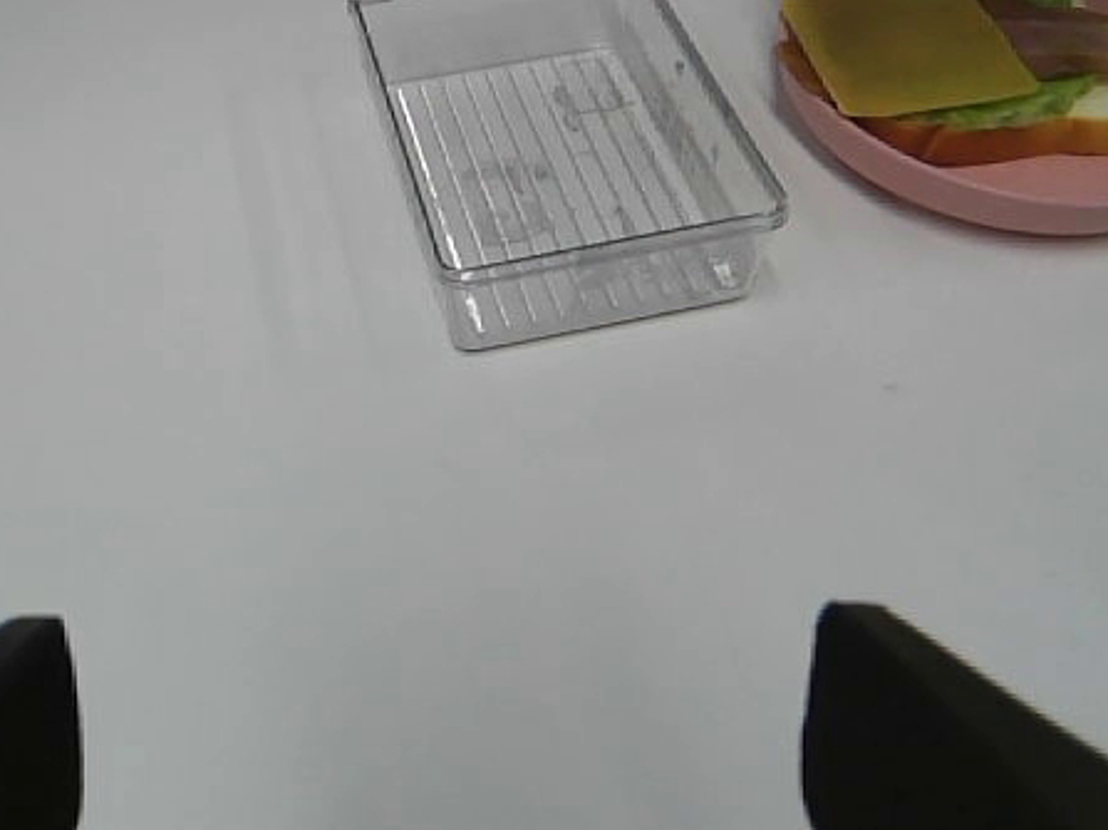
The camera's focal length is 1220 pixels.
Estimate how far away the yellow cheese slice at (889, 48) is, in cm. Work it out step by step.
True span ≈ 8.6 cm
Opposite edges: (808, 57), (1008, 37)
Span in the image = √((1008 - 808)² + (57 - 37)²) = 201 px
Depth = focal length × true span / span in the image = 1220 × 8.6 / 201 = 52.2 cm
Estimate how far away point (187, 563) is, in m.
0.414
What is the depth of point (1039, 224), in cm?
48.8
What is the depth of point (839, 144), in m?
0.518
